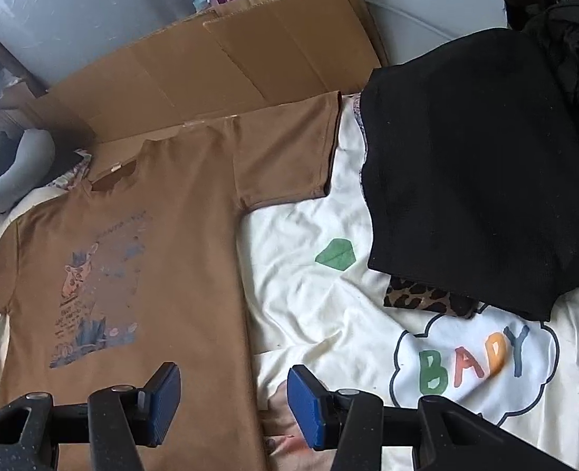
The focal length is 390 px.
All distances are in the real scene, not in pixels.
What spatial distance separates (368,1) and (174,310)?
1.742ft

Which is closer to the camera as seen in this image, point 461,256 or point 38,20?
point 461,256

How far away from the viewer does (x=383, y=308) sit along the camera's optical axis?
0.410 meters

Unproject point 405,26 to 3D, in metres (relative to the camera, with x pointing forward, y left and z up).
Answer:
(0.515, -0.184, 0.318)

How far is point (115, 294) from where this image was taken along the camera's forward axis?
58.3cm

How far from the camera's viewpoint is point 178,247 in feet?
1.913

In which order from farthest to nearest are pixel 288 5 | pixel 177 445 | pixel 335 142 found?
pixel 335 142 > pixel 288 5 > pixel 177 445

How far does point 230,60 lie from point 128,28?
0.815 ft

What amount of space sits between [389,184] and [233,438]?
0.325 m

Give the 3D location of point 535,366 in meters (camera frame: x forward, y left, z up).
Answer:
(0.307, -0.242, -0.116)

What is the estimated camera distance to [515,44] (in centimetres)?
40.7

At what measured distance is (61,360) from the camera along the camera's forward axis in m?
0.550

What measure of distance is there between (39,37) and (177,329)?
760 millimetres

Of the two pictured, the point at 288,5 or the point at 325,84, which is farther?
the point at 325,84

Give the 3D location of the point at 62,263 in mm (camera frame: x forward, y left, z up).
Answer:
(686, 451, -48)

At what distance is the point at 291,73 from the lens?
62.9 cm

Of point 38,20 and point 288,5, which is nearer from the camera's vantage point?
point 288,5

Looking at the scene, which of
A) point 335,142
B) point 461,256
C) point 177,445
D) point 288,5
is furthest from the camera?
point 335,142

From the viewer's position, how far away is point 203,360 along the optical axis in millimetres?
462

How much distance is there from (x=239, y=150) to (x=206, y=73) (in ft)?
0.583

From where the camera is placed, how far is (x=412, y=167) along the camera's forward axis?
391mm

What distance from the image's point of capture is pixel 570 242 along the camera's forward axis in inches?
12.50

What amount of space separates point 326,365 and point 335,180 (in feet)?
0.865
